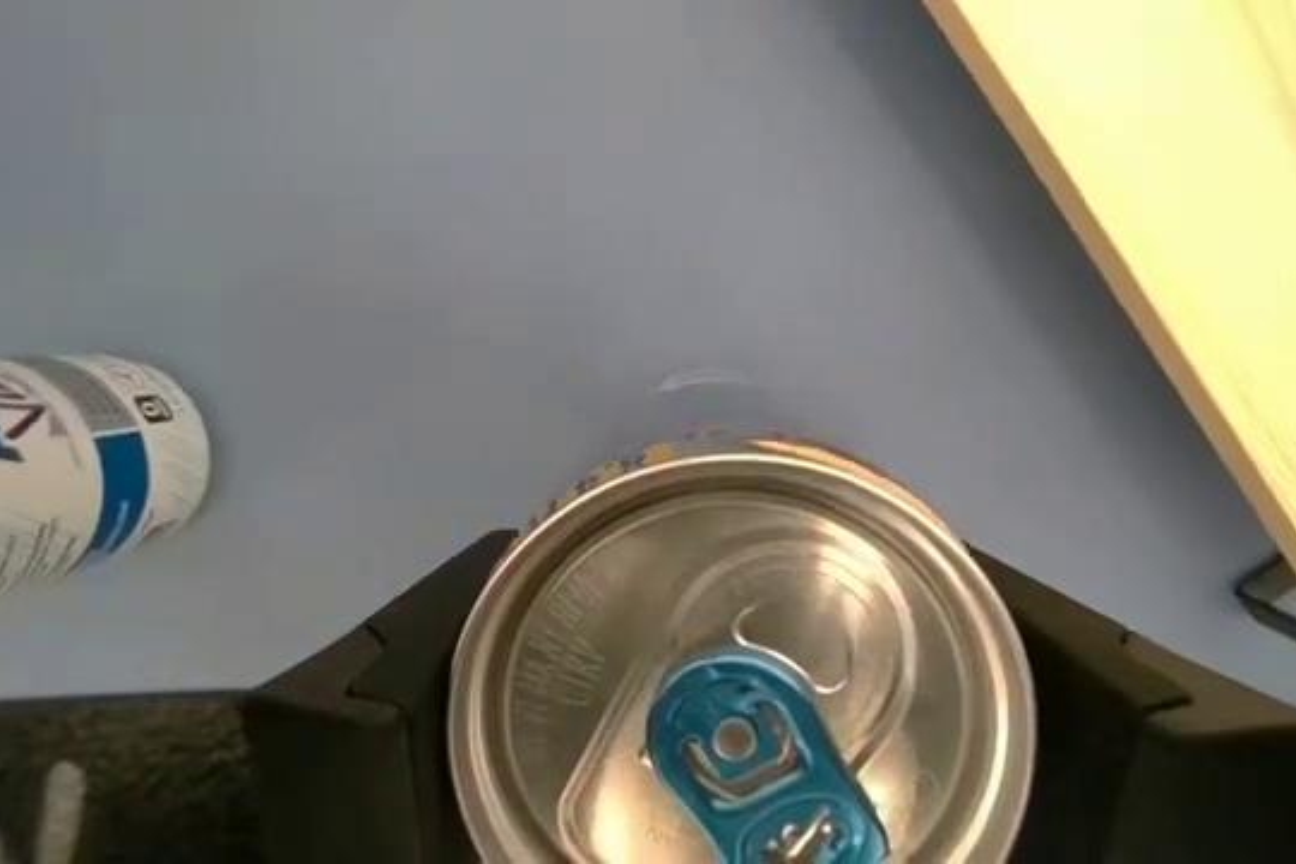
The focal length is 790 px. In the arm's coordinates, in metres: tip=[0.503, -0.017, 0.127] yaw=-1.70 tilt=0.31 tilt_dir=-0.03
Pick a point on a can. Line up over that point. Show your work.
Can: at (44, 452)
Spot straight below the gripper: (727, 565)
Gap right in the picture ≈ -0.142 m
Gap up in the picture ≈ 0.011 m
Picture right, in the arm's axes = (cos(yaw), sin(yaw)) = (cos(-1.70), sin(-1.70)) = (-0.129, -0.992)
Picture up, in the arm's axes = (-sin(yaw), cos(yaw)) = (0.992, -0.129)
Move = gap right × picture right + gap up × picture up = -0.142 × (-0.129, -0.992) + 0.011 × (0.992, -0.129) = (0.029, 0.139) m
Target = tip + move = (0.503, -0.017) + (0.029, 0.139) = (0.532, 0.122) m
Distance to move = √(0.029² + 0.139²) = 0.142 m
Lined up to begin with (within 0.02 m)? 0.142 ≥ 0.02, so no
